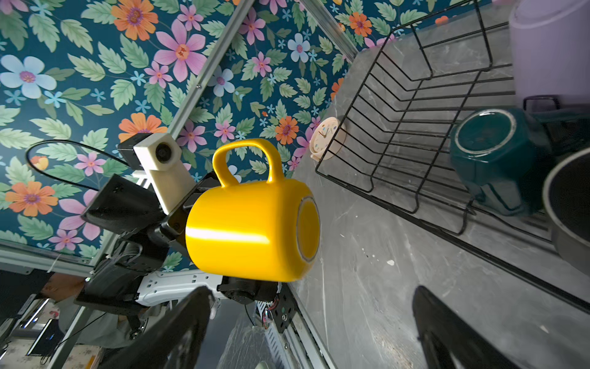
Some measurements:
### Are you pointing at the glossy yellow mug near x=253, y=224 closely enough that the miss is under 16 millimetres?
nope

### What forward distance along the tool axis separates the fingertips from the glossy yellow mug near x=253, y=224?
Around 6.0 centimetres forward.

